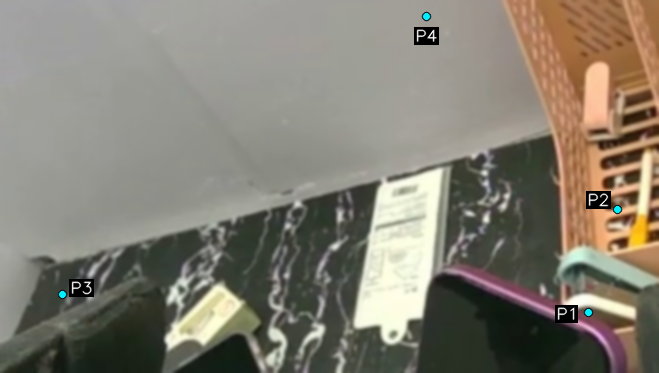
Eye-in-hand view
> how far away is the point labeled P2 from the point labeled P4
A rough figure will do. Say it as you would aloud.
twenty-four centimetres
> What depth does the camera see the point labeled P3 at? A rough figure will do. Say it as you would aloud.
one hundred three centimetres
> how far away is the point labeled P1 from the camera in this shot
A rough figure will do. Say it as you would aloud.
fifty-one centimetres
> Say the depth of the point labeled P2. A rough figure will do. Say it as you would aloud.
sixty-seven centimetres
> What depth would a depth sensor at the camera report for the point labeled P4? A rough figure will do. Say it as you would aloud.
seventy-four centimetres
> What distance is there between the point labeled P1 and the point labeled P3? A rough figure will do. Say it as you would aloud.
seventy-one centimetres
